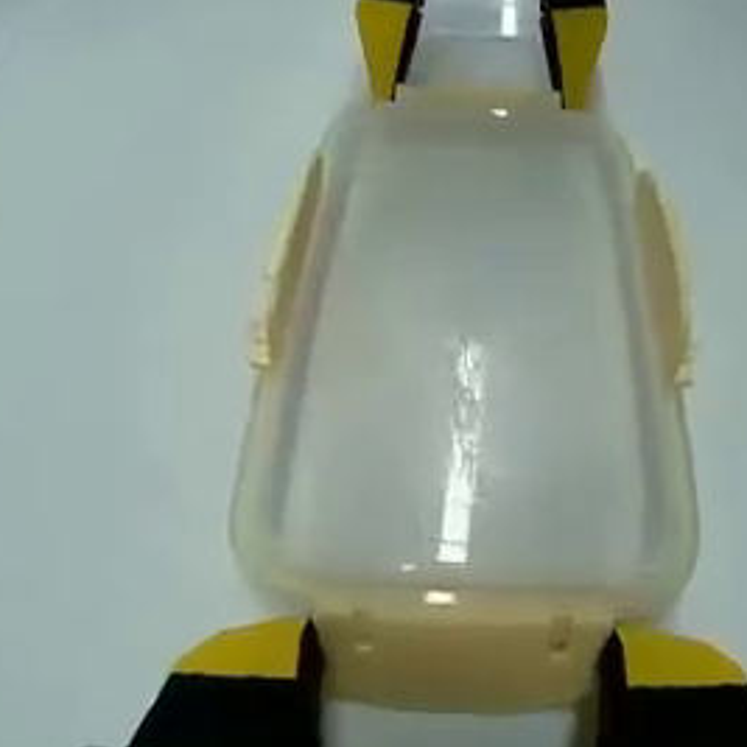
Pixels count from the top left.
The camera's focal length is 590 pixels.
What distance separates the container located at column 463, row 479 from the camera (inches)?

roughly 5.6 in

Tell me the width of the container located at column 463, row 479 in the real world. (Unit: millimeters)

roughly 115 mm

